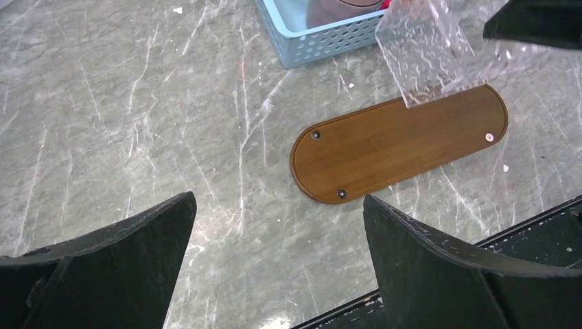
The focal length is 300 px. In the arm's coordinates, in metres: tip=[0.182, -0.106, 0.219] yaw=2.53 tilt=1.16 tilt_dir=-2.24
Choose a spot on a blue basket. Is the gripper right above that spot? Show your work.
Blue basket: pixel (304, 44)
Where the gripper would land: (259, 227)
Gap right in the picture ≈ 0.041 m
Gap up in the picture ≈ 0.211 m
Picture right, in the arm's axes = (cos(yaw), sin(yaw)) = (cos(2.53), sin(2.53)) = (-0.819, 0.574)
Picture up, in the arm's axes = (-sin(yaw), cos(yaw)) = (-0.574, -0.819)
Move = gap right · picture right + gap up · picture up = 0.041 · (-0.819, 0.574) + 0.211 · (-0.574, -0.819) = (-0.155, -0.149) m
New position = tip + move = (0.182, -0.106) + (-0.155, -0.149) = (0.027, -0.255) m
Distance to move = √((-0.155)² + (-0.149)²) = 0.215 m
Lined up (within 0.02 m)? 0.215 ≥ 0.02, so no
